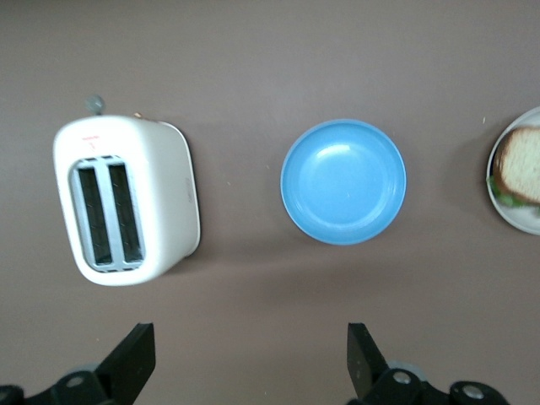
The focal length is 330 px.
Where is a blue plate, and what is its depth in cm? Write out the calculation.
Position in the image: (343, 177)
Endpoints: (281, 182), (405, 182)
Size in pixels = 405 − 281 = 124 px
Physical size ≈ 19.7 cm
Depth = focal length × physical size / size in pixels = 330 × 19.7 / 124 = 52.4 cm
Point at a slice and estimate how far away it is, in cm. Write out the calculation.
Position in the image: (516, 160)
Endpoints: (516, 128), (516, 197)
Size in pixels = 197 − 128 = 69 px
Physical size ≈ 10.3 cm
Depth = focal length × physical size / size in pixels = 330 × 10.3 / 69 = 49.3 cm
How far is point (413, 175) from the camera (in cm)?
53.6
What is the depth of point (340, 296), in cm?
57.5
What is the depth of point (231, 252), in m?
0.58
